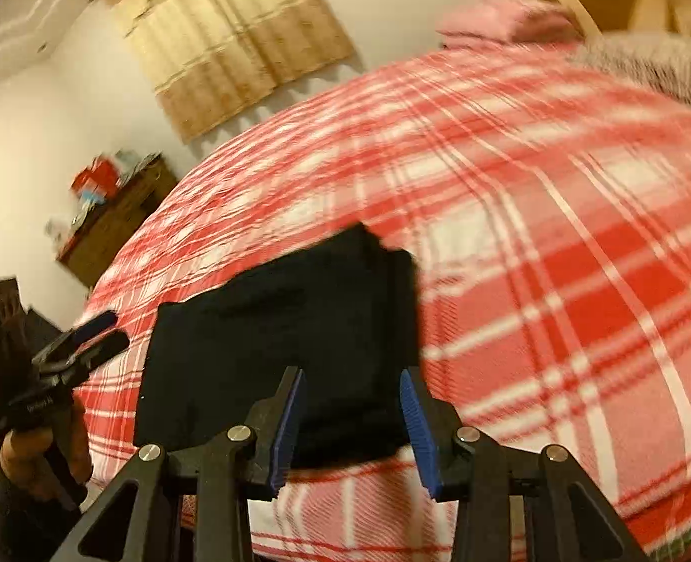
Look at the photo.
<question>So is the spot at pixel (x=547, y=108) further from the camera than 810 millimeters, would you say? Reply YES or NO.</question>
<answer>NO.</answer>
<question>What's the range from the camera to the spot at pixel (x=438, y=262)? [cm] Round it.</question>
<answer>21 centimeters.</answer>
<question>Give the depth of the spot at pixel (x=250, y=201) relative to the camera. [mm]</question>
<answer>525 millimeters.</answer>
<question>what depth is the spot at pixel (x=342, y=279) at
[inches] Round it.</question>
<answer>8 inches.</answer>
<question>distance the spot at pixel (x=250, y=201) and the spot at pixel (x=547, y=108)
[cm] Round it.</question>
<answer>52 centimeters.</answer>
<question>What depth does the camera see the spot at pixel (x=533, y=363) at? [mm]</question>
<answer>123 millimeters.</answer>
